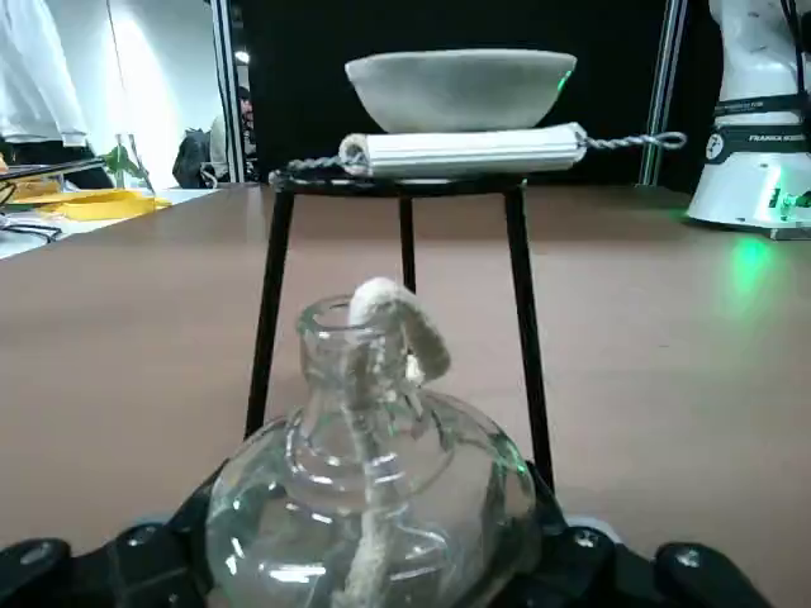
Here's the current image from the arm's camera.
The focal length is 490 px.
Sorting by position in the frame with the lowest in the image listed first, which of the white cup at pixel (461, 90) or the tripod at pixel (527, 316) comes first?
The tripod.
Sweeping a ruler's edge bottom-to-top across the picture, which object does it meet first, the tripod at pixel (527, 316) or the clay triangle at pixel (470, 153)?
The tripod.
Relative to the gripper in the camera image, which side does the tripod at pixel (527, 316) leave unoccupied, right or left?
Left.
